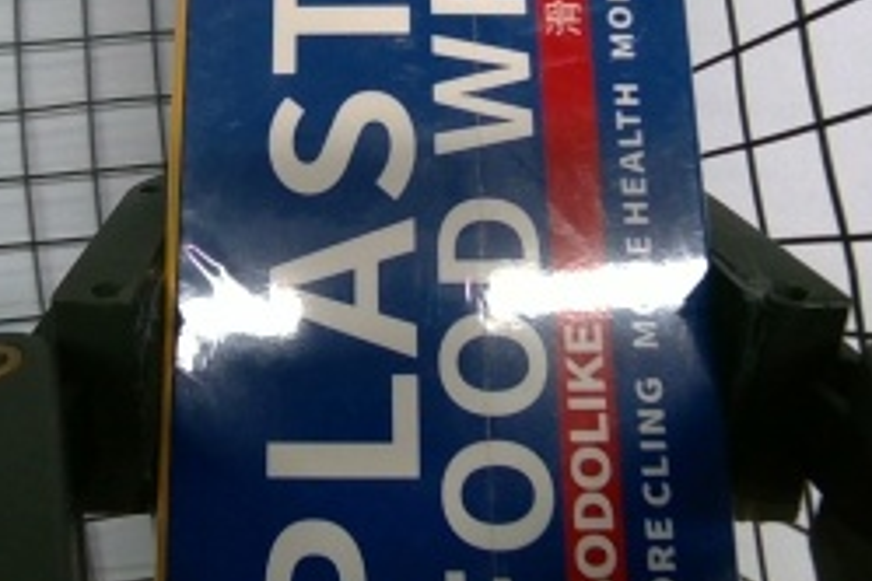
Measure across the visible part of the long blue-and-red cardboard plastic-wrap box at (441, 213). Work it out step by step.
Real size ≈ 4.9 cm
Edges: (176, 213), (705, 213)
Size in the image = 705 − 176 = 529 px
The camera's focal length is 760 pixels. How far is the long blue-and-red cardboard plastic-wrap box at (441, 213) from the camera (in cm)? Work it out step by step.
Depth = focal length × real size / size in the image = 760 × 4.9 / 529 = 7.0 cm
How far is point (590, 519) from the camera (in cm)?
6.4
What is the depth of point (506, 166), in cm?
7.1
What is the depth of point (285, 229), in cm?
7.0
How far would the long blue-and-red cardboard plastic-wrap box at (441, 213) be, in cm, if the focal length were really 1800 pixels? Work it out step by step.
Depth = focal length × real size / size in the image = 1800 × 4.9 / 529 = 16.7 cm
